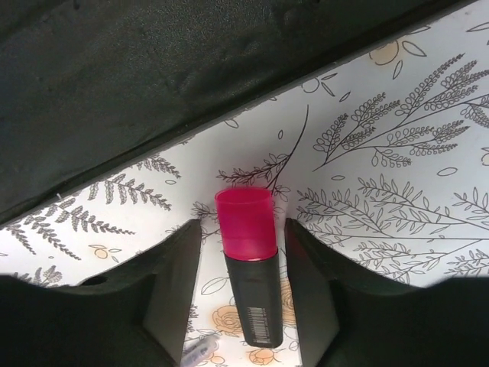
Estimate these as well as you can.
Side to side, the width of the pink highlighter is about 1.0 inches.
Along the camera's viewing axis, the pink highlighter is 5.0 inches out.
